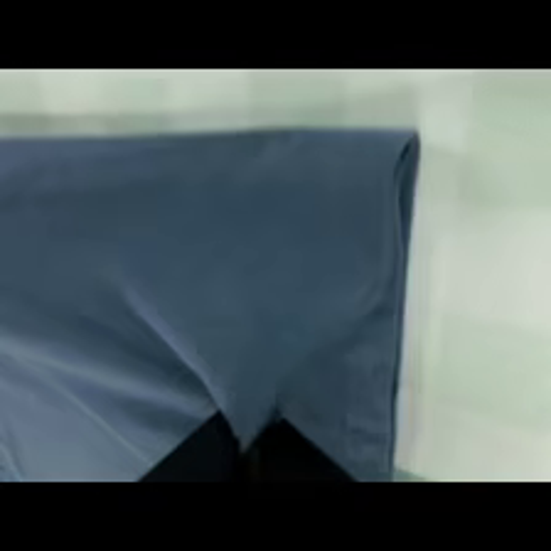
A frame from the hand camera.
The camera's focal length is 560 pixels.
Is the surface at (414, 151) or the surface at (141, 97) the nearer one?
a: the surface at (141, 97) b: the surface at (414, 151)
b: the surface at (414, 151)
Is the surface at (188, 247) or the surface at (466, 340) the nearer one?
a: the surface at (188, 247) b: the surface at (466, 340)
b: the surface at (466, 340)
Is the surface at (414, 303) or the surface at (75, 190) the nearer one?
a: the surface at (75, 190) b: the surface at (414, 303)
b: the surface at (414, 303)
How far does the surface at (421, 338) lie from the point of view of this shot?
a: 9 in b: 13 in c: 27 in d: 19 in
a: 9 in
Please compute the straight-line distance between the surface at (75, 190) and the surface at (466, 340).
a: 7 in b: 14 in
a: 7 in
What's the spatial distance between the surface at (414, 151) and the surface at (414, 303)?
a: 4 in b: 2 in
b: 2 in
